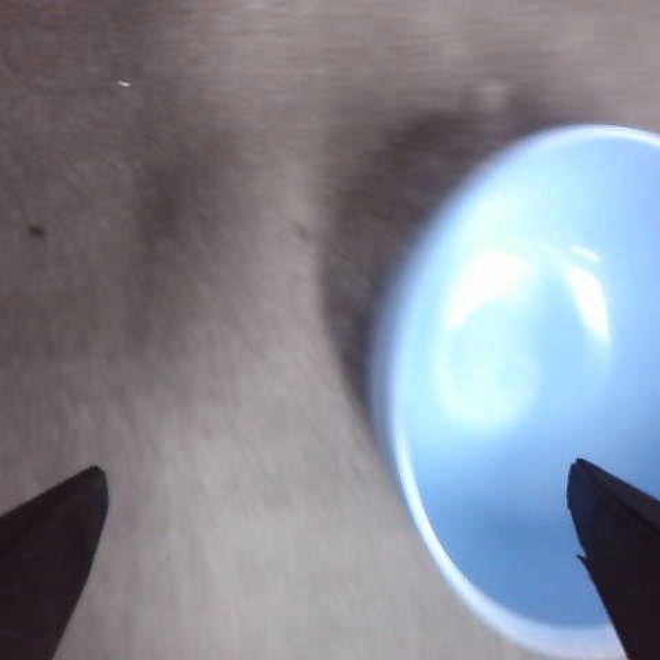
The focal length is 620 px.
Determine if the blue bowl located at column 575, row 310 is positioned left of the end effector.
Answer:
No
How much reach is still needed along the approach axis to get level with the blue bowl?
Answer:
About 4.0 inches
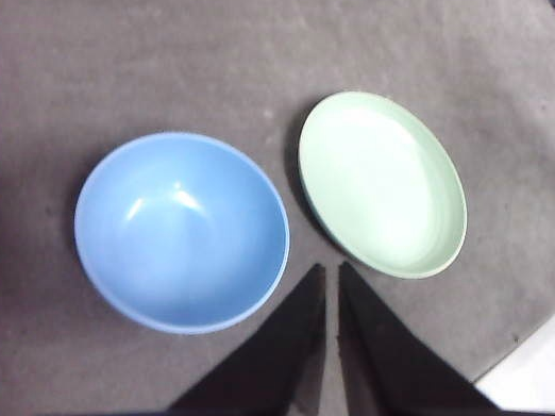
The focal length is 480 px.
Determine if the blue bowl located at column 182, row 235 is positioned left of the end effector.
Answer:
Yes
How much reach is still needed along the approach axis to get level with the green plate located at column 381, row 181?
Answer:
About 13.8 inches
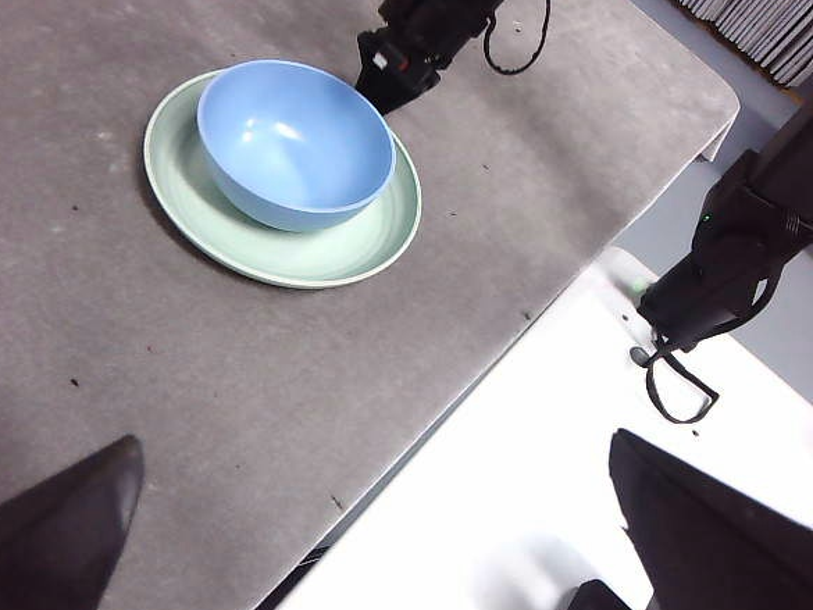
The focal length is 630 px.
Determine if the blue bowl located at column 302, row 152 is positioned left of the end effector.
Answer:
Yes
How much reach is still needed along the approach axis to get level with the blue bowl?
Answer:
About 15.5 inches
